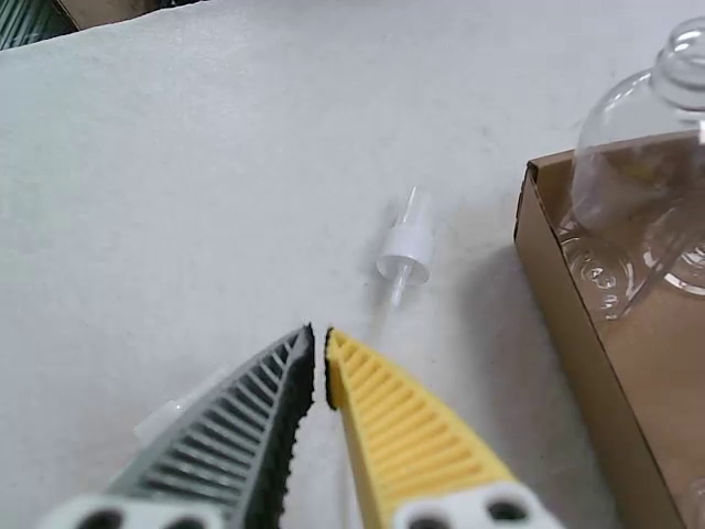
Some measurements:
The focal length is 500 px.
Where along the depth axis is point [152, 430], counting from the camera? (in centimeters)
20.2 cm
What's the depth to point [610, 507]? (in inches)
6.6 in
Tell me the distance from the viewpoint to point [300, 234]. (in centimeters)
24.9 cm
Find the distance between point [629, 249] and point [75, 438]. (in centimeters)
24.5 cm
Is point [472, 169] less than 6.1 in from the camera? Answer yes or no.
no
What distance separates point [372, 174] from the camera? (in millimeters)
263 mm
